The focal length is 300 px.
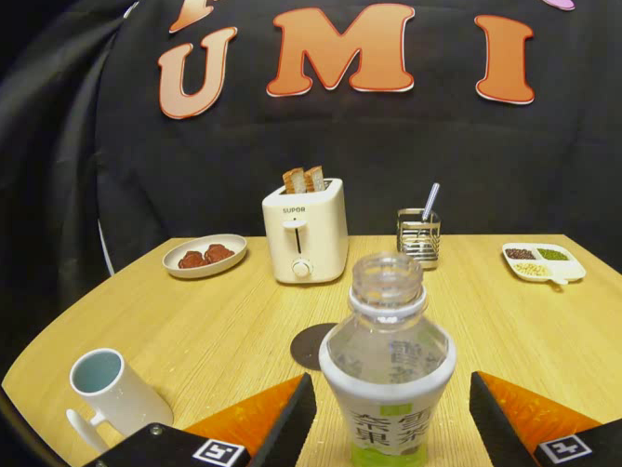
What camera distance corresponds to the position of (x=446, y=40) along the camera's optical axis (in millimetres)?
511

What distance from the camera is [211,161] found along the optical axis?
0.80 metres

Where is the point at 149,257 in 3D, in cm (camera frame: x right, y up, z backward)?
(-43.0, -5.9, -71.7)

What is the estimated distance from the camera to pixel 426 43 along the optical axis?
52.8cm

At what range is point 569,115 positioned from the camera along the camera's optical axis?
18.76 inches

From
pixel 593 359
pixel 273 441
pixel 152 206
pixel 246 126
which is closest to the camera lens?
pixel 273 441

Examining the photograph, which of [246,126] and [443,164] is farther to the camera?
[246,126]

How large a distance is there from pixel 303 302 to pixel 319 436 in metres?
0.24

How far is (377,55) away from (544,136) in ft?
1.45

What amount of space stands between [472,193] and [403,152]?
19.3 centimetres

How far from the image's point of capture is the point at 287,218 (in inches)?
18.03

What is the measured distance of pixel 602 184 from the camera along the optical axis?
49.4 cm

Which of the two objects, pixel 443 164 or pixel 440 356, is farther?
pixel 443 164

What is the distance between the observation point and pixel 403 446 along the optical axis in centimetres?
13.0

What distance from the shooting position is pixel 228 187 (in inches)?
31.76

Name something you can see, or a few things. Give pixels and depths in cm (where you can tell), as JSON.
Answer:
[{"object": "white divided dish", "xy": [543, 263], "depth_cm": 42.3}, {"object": "wooden table", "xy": [607, 345], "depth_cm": 21.8}, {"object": "dark round coaster", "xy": [310, 345], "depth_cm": 35.0}, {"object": "metal holder", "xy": [419, 237], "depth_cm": 50.1}, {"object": "cream toaster", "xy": [305, 231], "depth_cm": 46.2}, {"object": "white cup", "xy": [110, 396]}]

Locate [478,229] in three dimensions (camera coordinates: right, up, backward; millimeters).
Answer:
(391, 16, -643)

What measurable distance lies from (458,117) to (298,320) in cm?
56.7
